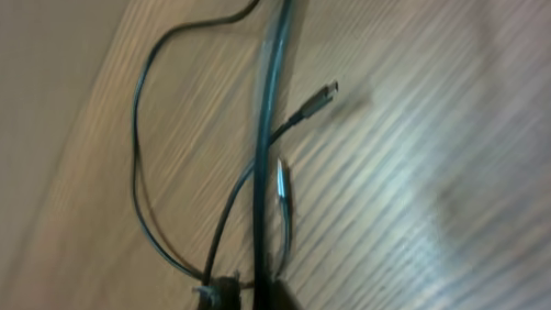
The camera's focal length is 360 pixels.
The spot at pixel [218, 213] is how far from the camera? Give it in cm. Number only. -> 30.7
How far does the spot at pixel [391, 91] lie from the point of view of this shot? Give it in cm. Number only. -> 23.6
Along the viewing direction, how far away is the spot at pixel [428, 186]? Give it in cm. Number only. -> 22.4
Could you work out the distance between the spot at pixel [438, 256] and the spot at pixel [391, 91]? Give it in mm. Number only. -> 107
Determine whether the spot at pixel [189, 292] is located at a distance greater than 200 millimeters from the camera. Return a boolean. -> True
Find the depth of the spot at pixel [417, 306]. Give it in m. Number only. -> 0.226
